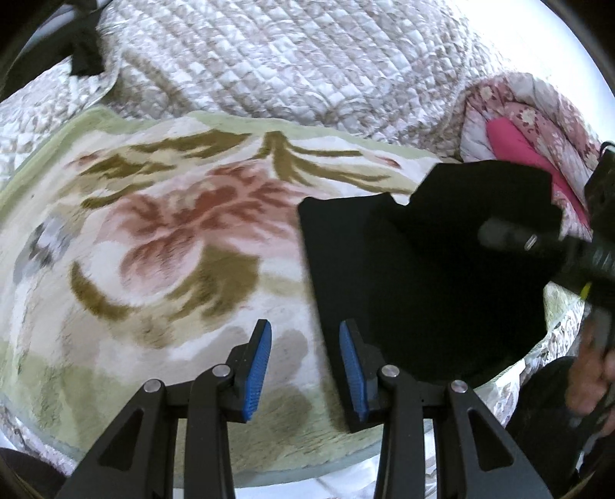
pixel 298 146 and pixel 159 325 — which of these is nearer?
pixel 159 325

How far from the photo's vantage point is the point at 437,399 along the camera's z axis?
6.3cm

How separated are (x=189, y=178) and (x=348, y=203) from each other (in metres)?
0.189

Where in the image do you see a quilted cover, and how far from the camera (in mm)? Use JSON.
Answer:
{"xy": [268, 65], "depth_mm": 326}

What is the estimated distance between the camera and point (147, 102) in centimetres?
30.7

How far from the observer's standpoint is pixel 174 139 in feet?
0.838

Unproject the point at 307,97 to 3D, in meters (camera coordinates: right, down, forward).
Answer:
(0.007, -0.324, 0.377)

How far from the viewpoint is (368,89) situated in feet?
1.221

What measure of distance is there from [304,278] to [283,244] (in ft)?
0.120

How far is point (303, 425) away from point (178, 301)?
0.118 m

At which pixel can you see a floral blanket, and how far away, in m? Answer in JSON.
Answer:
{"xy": [161, 237], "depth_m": 0.189}

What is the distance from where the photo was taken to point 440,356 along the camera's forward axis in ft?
0.482

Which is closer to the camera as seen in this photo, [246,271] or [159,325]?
[159,325]

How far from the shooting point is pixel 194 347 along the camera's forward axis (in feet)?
0.430

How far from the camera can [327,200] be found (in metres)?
0.239

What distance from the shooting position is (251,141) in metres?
0.314

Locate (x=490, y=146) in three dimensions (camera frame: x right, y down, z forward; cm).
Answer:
(47.1, -29.7, 40.1)

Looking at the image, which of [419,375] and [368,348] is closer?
[368,348]

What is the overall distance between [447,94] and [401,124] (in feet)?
0.535
